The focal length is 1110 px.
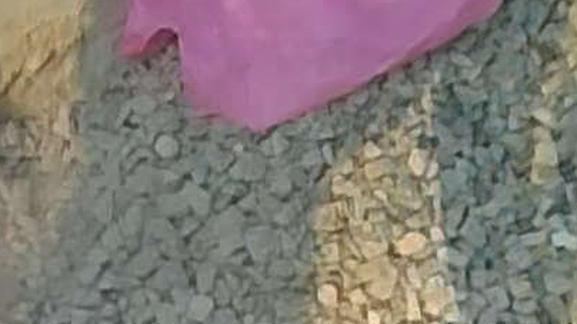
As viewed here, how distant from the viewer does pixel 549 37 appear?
1.376 meters

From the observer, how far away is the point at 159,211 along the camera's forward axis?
1.313 meters

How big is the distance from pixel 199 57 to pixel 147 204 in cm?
18.7

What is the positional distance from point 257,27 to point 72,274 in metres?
0.359

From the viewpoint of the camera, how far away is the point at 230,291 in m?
1.231

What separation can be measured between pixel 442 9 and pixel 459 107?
12.2 cm

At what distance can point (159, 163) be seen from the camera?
4.357ft

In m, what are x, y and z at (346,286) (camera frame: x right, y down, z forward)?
(0.061, 0.134, 1.228)

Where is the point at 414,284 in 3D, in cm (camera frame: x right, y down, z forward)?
(13.7, 13.3, 124.5)

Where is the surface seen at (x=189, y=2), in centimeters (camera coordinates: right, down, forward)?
(-11.7, -18.9, 130.1)

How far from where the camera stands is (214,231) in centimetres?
126.5

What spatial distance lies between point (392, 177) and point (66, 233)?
1.269ft

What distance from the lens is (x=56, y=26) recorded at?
1281 mm

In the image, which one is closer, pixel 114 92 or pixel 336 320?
pixel 336 320

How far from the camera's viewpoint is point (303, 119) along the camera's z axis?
1259 millimetres

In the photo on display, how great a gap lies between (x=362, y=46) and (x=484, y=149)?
0.187 meters

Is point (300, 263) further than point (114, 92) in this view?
No

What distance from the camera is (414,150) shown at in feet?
4.220

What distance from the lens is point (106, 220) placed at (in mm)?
1324

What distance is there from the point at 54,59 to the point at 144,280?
0.945 ft
